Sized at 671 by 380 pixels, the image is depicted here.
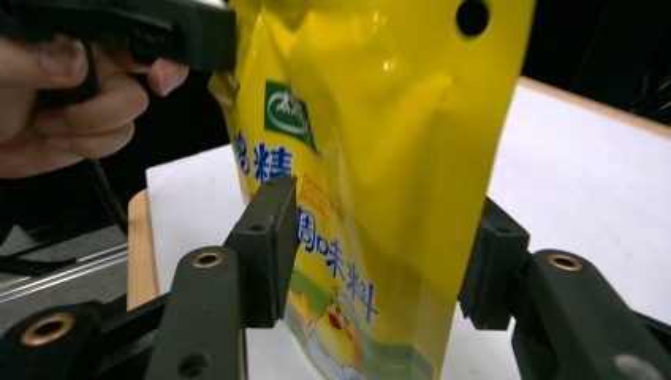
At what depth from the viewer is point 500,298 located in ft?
0.262

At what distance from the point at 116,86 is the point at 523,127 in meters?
0.396

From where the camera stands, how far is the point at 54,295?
40.53 inches

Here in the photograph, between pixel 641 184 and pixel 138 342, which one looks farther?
pixel 641 184

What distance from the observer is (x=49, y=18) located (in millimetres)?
151

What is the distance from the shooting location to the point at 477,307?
8.2 cm

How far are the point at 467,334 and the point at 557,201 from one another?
0.522 ft

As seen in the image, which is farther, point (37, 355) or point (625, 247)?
point (625, 247)

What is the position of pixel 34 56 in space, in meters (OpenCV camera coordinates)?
(-0.140, -0.062, 0.159)

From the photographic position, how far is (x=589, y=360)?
4.9 cm

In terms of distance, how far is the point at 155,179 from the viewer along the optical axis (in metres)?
0.381

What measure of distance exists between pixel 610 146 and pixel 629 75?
3.966ft

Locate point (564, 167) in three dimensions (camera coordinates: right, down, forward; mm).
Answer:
(223, -22, 332)

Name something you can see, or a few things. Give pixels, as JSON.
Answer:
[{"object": "pouch", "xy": [372, 151]}]

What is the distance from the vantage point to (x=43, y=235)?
122.8 centimetres

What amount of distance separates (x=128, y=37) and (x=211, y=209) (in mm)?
198

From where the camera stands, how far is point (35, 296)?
1.030m

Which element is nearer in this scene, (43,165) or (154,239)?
(43,165)
